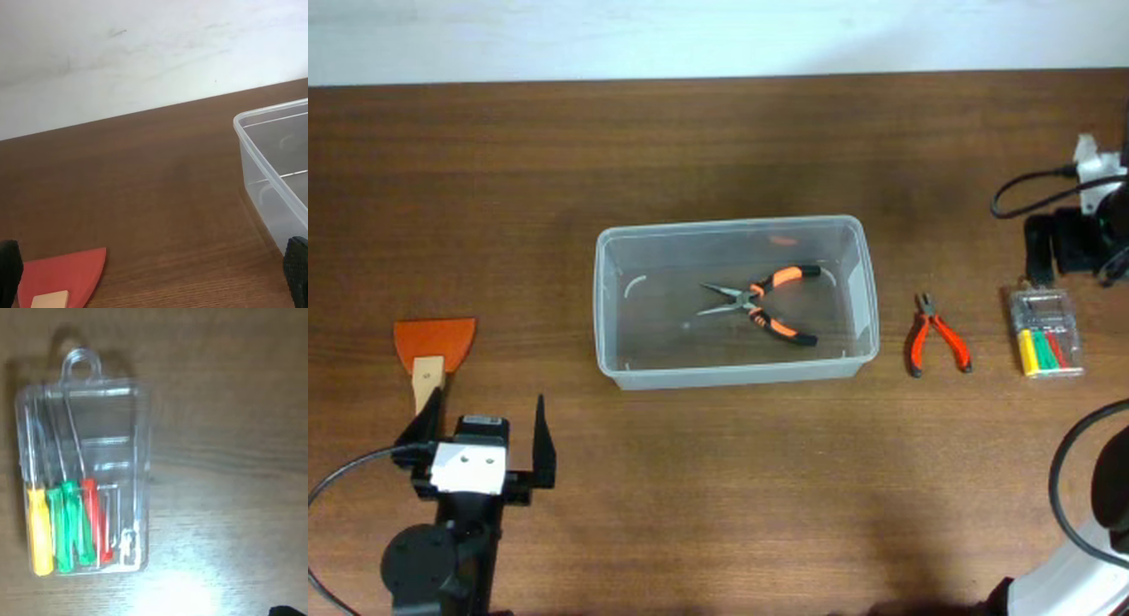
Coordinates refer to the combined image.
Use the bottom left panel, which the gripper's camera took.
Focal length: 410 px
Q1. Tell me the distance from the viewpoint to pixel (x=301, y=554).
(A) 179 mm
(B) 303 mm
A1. B

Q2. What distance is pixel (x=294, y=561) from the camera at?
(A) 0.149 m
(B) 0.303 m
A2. B

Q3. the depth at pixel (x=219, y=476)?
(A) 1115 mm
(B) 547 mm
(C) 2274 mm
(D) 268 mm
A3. D

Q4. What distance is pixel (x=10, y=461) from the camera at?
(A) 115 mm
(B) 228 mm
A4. B

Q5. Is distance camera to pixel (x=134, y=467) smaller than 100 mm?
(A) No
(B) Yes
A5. A

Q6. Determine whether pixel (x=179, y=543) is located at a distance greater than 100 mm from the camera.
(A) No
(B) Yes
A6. B

